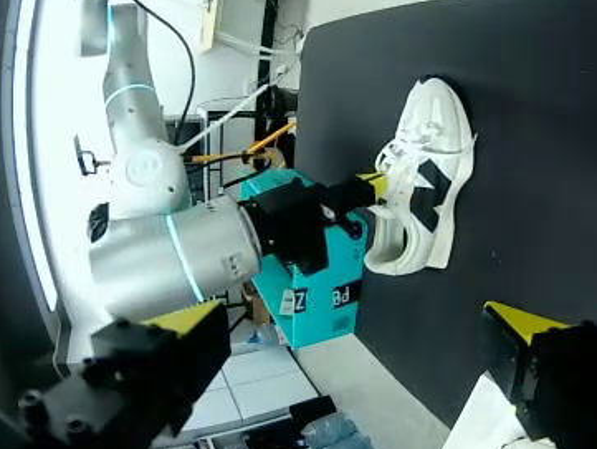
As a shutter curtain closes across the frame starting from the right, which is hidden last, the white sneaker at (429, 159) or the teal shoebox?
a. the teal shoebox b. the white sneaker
a. the teal shoebox
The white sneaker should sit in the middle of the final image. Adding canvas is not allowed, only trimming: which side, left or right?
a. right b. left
b. left
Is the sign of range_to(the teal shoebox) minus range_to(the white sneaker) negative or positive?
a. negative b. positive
b. positive
